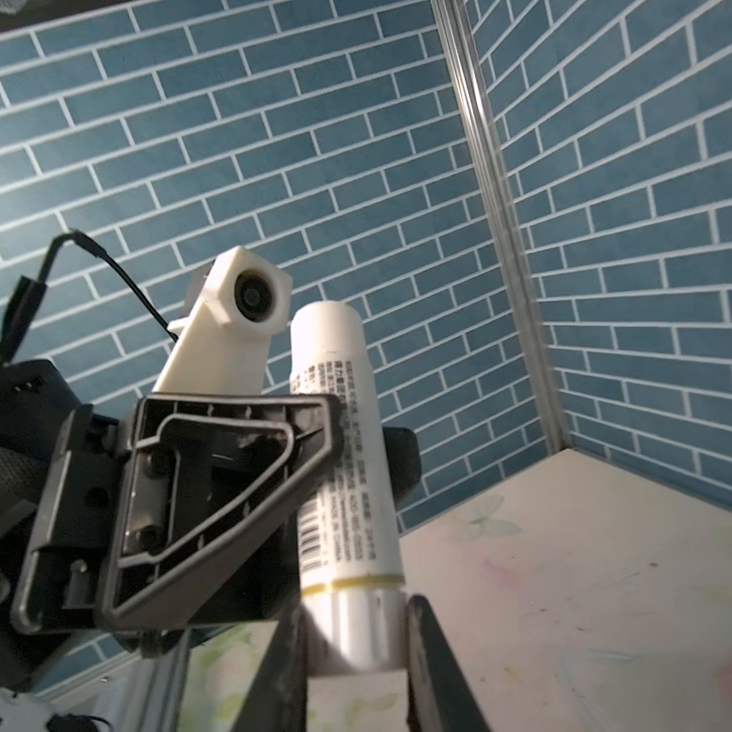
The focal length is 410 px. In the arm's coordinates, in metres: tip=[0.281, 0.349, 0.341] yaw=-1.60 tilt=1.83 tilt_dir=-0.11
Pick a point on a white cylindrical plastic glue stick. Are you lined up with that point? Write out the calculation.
White cylindrical plastic glue stick: pixel (348, 535)
Spot straight below the gripper: (347, 620)
Offset right in the picture: about 0.006 m
Offset up in the picture: about 0.003 m
Picture right, in the arm's axes = (cos(yaw), sin(yaw)) = (cos(-1.60), sin(-1.60)) = (-0.029, -1.000)
Picture up, in the arm's axes = (-sin(yaw), cos(yaw)) = (1.000, -0.029)
Move = offset right * picture right + offset up * picture up = 0.006 * (-0.029, -1.000) + 0.003 * (1.000, -0.029) = (0.003, -0.006) m
New position = tip + move = (0.281, 0.349) + (0.003, -0.006) = (0.284, 0.343) m
Distance to move = sqrt(0.003^2 + (-0.006)^2) = 0.007 m
Lined up (within 0.02 m)? 0.007 < 0.02, so yes
